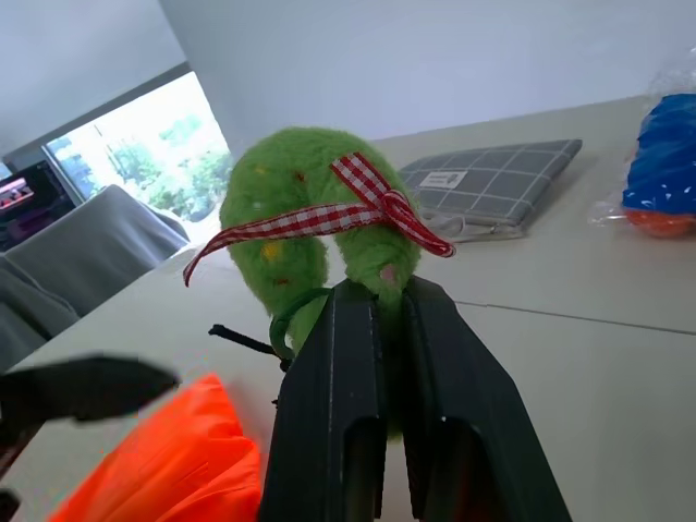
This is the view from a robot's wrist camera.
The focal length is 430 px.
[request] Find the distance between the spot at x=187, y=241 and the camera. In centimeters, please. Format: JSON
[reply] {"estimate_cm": 131.6}
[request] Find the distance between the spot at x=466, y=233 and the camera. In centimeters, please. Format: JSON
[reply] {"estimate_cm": 38.4}
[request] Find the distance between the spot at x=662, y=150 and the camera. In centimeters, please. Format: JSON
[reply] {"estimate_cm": 27.9}
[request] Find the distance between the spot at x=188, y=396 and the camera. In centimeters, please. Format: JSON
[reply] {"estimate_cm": 30.7}
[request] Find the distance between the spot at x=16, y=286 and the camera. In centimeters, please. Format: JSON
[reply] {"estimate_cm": 88.1}
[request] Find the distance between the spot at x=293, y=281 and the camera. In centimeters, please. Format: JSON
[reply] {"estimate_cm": 10.1}
